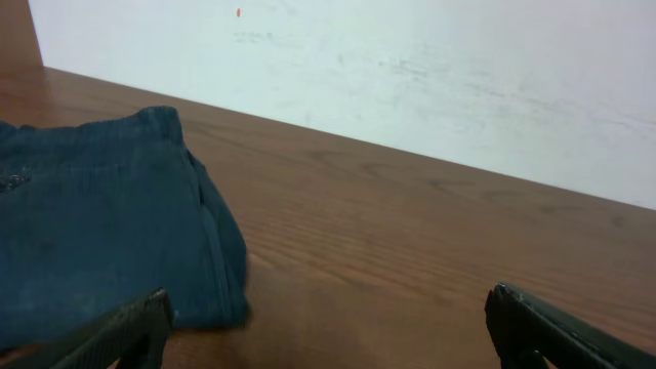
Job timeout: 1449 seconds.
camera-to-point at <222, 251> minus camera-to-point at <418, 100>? -31.0 centimetres
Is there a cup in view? No, there isn't.
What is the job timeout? 1449 seconds
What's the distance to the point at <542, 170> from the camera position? 61.6 centimetres
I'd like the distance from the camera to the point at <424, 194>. 50.2 centimetres
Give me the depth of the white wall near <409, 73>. 54.7 centimetres
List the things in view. A dark blue cloth, a brown wooden surface, a white wall and two black gripper fingers.
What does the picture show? A dark blue folded cloth lies on a brown wooden surface beside a white wall, with black gripper fingers at the lower edges.
